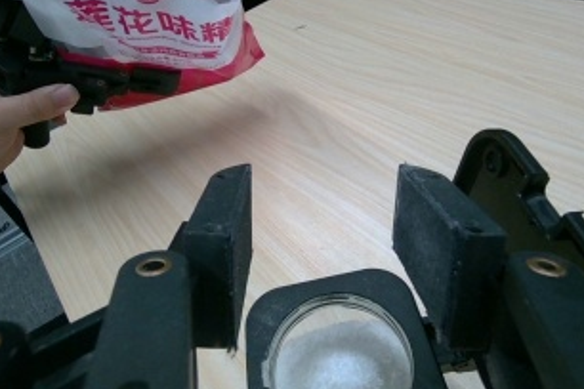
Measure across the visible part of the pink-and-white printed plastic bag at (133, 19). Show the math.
Physical size ~ 14.0 cm
Endpoints: (35, 19), (245, 19)
Size in pixels = 245 - 35 = 210 px
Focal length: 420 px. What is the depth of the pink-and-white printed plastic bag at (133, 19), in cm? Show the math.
Distance = focal length * physical size / size in pixels = 420 * 14.0 / 210 = 28.0 cm
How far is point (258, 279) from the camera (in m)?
0.290
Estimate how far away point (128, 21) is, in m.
0.274
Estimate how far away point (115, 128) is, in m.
0.453
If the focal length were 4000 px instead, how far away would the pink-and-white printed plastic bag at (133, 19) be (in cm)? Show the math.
Distance = focal length * physical size / size in pixels = 4000 * 14.0 / 210 = 266.7 cm
